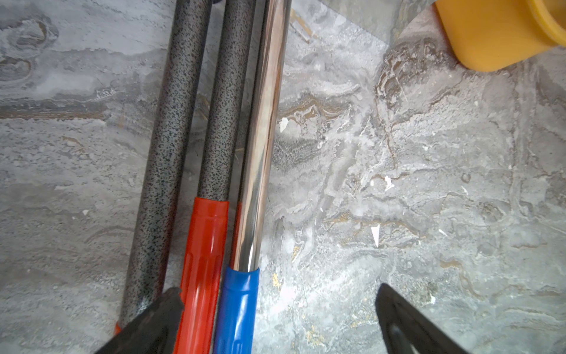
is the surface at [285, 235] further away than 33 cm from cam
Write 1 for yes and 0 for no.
0
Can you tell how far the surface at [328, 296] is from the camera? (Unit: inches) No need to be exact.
Looks like 7 in.
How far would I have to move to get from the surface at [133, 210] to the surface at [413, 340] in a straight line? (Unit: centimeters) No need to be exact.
About 17 cm apart.
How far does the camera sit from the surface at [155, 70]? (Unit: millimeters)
Estimated at 152 mm.
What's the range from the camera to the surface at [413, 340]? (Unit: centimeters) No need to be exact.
It's about 7 cm away.
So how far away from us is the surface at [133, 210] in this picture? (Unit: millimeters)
It's roughly 144 mm from the lens.
